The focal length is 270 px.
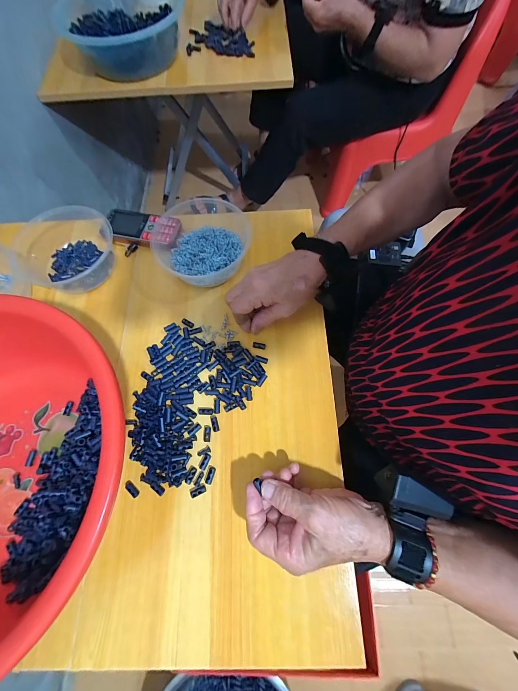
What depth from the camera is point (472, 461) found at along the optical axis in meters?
0.23

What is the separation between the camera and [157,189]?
121.6cm

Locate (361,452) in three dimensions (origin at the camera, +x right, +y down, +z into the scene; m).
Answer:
(0.157, 0.164, 0.413)

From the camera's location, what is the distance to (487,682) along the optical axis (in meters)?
0.64

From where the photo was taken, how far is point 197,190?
4.105 feet

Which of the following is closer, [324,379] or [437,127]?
[324,379]

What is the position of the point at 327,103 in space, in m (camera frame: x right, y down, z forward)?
(0.196, -0.692, 0.773)

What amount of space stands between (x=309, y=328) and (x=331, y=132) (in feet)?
2.56

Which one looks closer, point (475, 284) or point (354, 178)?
point (475, 284)

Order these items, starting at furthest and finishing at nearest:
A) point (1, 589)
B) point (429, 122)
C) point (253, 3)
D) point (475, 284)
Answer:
point (429, 122), point (253, 3), point (1, 589), point (475, 284)

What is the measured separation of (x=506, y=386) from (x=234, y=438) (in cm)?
27.6

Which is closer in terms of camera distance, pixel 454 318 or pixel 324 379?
pixel 454 318

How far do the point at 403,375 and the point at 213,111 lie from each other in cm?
125.7

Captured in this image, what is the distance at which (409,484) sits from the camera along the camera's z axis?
0.26m

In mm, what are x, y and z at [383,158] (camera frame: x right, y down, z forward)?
(424, -633, 916)

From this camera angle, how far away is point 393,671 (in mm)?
646

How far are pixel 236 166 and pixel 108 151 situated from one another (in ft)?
1.69

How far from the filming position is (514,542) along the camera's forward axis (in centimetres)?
25.5

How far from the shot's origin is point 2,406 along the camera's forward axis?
36.5 centimetres

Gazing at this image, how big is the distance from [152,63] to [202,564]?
39.07 inches

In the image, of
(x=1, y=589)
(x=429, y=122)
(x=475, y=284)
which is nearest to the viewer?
(x=475, y=284)

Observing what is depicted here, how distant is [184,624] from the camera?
28.1 centimetres

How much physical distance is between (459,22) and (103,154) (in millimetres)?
1006
